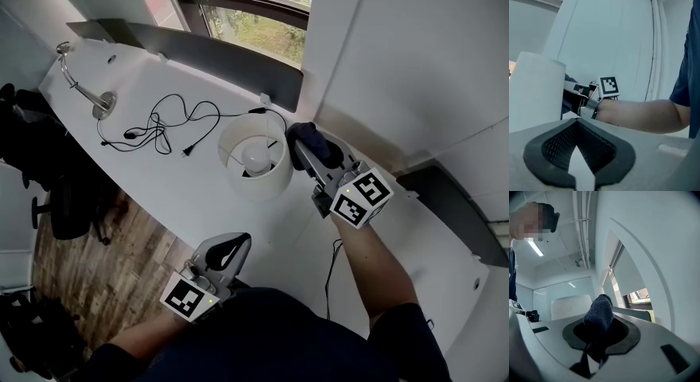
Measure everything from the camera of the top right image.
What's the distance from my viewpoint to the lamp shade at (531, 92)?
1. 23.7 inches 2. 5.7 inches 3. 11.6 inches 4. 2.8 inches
2

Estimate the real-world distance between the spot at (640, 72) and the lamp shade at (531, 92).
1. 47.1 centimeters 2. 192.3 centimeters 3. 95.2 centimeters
3

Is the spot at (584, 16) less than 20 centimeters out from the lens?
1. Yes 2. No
2

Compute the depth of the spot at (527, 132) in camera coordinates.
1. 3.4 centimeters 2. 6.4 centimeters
2

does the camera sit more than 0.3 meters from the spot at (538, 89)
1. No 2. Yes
1

